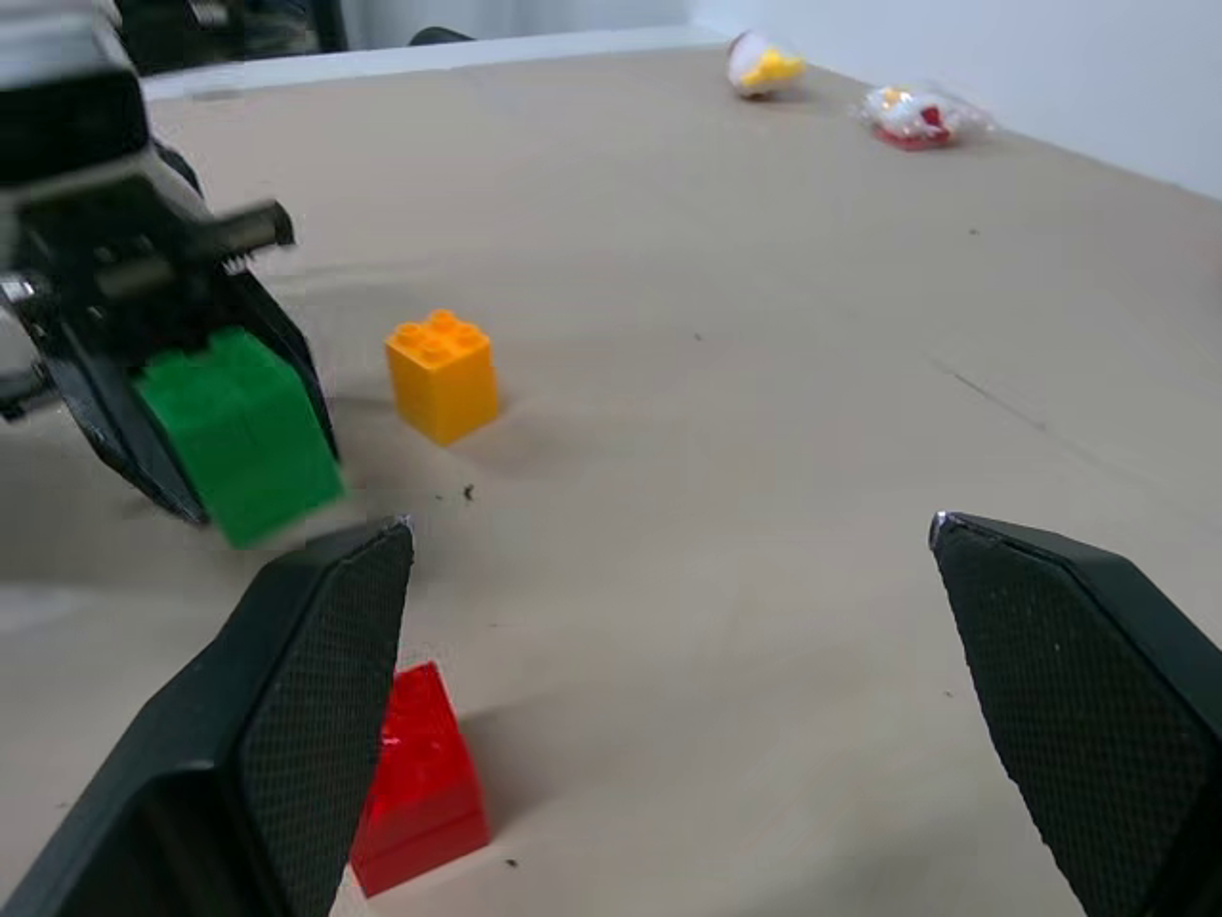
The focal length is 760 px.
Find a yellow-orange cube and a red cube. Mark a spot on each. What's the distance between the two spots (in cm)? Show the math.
Yellow-orange cube: pixel (440, 358), depth ≈ 27.9 cm
Red cube: pixel (422, 820), depth ≈ 15.9 cm
Offset in the image plane ≈ 11.5 cm
Depth offset = 27.9 − 15.9 = 12.0 cm
Distance = √(offset in the image plane² + depth offset²) = √(11.5² + 12.0²) = 16.6 cm
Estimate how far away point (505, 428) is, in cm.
30.4
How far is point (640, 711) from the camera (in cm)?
20.4
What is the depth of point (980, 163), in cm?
58.2
